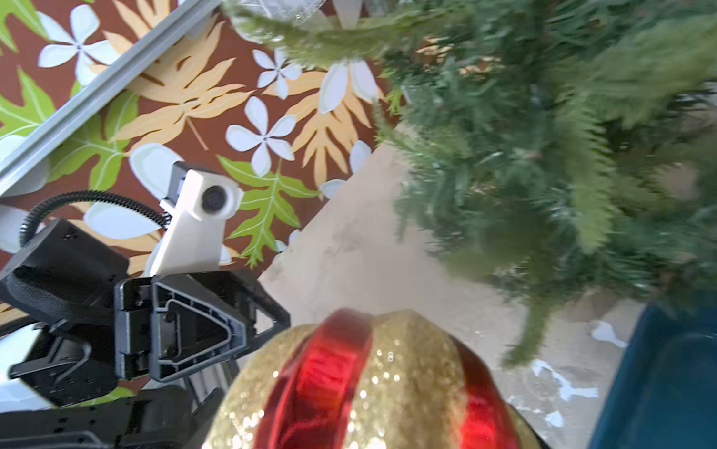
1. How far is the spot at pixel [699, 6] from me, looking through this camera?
The camera is 13 centimetres from the spot at pixel [699, 6].
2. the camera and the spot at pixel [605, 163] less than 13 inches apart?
Yes.
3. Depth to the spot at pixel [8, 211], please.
49 centimetres.
